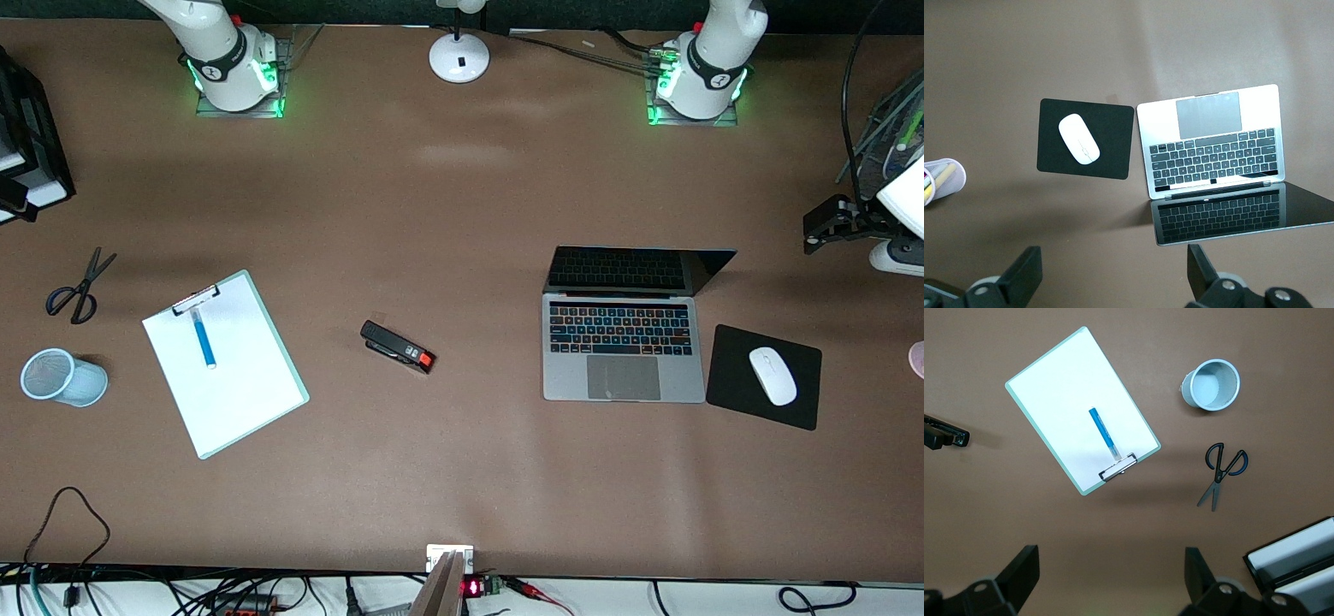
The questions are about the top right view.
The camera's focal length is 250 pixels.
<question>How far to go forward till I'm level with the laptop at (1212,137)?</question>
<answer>381 millimeters</answer>
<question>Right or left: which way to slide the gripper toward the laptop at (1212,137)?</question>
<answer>Right</answer>
